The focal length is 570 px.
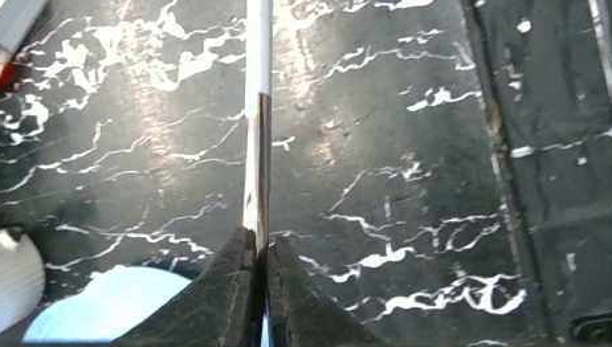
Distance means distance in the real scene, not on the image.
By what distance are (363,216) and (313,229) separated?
0.036m

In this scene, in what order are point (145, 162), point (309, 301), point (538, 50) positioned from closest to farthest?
point (309, 301)
point (538, 50)
point (145, 162)

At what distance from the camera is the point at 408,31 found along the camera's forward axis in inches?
14.64

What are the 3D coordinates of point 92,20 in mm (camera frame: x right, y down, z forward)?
(-158, -113, 412)

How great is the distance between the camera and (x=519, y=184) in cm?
37.3

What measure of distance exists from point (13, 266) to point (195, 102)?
0.601ft

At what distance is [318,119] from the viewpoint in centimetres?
39.1

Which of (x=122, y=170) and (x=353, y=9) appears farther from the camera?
(x=122, y=170)

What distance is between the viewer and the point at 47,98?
42.8 cm

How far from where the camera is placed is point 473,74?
0.368m

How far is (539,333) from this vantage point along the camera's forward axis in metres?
0.382

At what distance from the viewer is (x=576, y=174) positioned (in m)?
0.366

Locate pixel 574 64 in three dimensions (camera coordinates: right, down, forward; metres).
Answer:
(0.163, -0.067, 0.358)

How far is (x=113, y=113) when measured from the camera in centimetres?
41.9

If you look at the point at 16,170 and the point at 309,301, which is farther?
the point at 16,170

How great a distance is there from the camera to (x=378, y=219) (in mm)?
392

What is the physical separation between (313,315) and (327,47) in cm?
31.1

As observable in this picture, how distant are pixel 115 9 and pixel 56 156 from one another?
0.401 ft

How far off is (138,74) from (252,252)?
1.036ft

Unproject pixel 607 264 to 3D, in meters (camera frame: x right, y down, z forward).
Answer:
(0.188, 0.057, 0.370)

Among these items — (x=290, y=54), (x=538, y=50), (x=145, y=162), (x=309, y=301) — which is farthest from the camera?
(x=145, y=162)

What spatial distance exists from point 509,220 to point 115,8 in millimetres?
309

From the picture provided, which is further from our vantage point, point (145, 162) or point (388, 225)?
point (145, 162)
